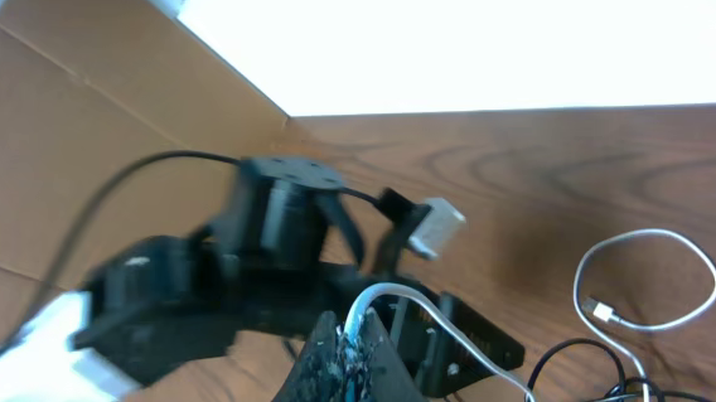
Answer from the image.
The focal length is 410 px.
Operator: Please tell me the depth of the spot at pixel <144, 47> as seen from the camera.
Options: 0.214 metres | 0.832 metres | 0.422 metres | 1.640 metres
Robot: 0.832 metres
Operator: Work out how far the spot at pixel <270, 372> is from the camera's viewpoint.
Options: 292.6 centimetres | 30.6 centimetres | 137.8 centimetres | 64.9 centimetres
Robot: 64.9 centimetres
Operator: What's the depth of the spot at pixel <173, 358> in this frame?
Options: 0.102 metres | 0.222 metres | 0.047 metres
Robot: 0.222 metres
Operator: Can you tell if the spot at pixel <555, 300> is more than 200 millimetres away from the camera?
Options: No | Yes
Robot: Yes
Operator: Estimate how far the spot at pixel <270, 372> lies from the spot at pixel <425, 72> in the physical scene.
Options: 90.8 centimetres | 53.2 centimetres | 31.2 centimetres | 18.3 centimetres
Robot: 53.2 centimetres
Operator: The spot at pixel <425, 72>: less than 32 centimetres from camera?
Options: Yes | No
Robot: No
